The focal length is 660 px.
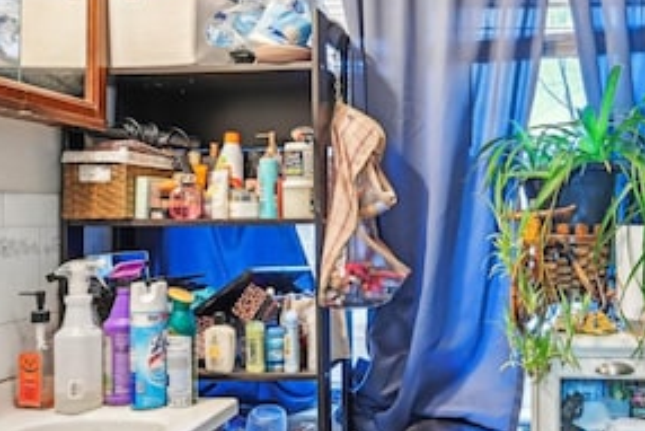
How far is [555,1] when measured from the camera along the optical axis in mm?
1713

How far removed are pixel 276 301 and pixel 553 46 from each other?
1011 millimetres

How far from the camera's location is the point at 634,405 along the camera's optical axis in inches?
57.9

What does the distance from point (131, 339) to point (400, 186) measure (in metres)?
0.74

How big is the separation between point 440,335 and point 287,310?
1.36 feet

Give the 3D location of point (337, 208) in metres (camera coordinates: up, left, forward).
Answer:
(0.02, -0.05, 1.61)

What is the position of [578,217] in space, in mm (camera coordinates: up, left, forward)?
(-7, -616, 1508)

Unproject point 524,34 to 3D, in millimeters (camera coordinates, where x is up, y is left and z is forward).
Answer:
(491, -548, 1701)

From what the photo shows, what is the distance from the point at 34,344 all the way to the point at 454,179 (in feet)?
3.39

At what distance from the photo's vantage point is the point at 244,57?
1.66m

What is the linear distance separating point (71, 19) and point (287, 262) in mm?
798

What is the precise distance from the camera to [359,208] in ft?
5.33

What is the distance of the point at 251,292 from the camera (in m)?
1.78

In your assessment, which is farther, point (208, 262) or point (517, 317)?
point (208, 262)

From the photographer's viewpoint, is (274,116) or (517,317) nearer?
(517,317)

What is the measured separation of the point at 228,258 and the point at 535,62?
999 millimetres

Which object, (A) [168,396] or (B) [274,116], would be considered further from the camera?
(B) [274,116]

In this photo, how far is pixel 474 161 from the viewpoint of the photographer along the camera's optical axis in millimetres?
1749

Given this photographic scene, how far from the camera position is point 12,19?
148 centimetres

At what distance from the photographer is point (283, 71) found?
1624mm

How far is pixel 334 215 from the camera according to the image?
1.61 m
